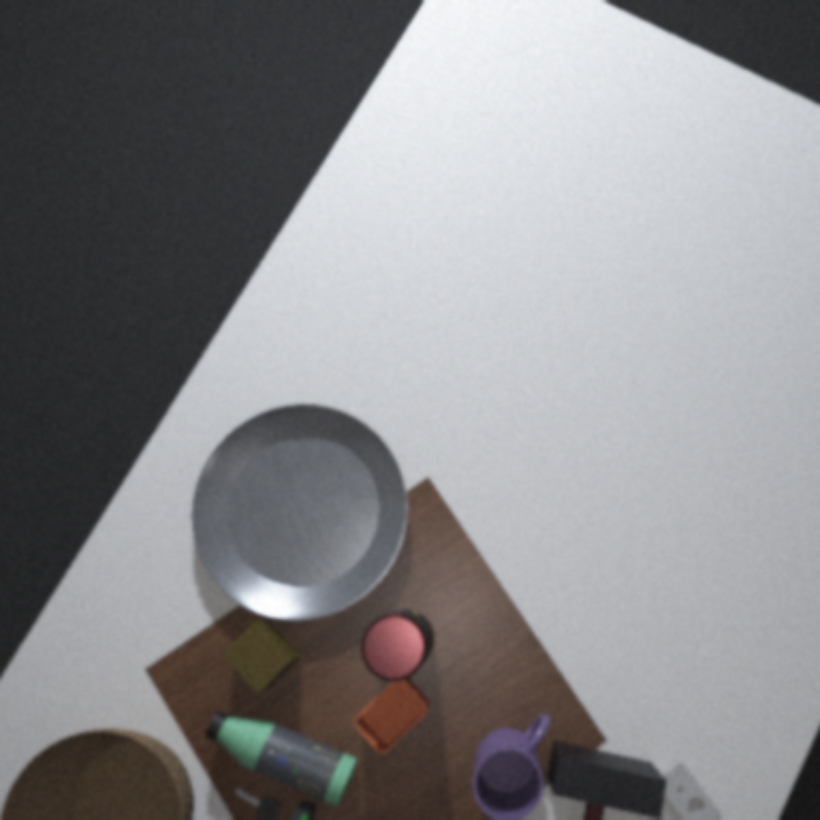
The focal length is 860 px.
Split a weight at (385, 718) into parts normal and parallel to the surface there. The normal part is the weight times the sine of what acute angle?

90°.

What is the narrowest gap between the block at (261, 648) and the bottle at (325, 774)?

28 mm.

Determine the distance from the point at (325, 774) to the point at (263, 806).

98 mm.

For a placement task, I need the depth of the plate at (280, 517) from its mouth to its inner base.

20 mm.

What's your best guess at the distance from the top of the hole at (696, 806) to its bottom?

6 mm.

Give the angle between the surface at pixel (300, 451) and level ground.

0°.

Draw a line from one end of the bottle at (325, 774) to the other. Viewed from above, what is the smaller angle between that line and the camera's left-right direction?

23°.

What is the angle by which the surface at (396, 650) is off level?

0°.

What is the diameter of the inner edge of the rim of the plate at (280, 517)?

243 mm.

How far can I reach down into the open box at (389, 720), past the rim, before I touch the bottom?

41 mm.

